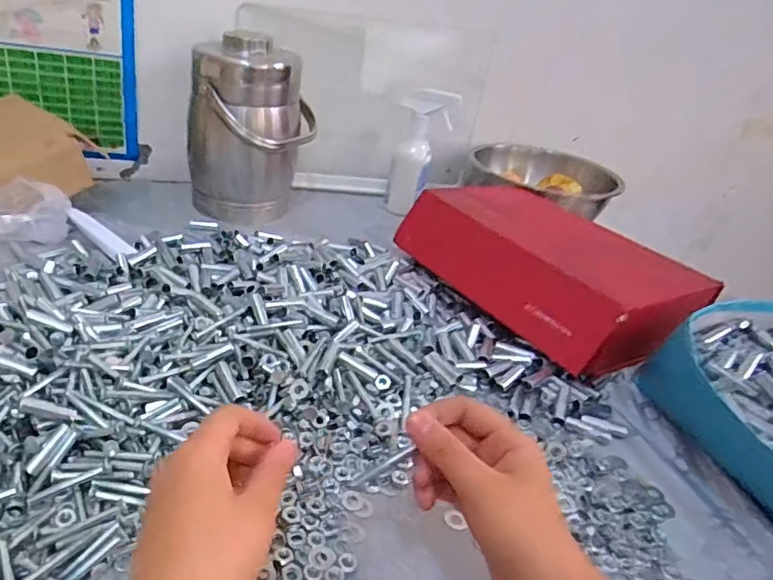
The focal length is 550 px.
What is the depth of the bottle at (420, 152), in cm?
85.4
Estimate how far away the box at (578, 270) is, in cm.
65.0
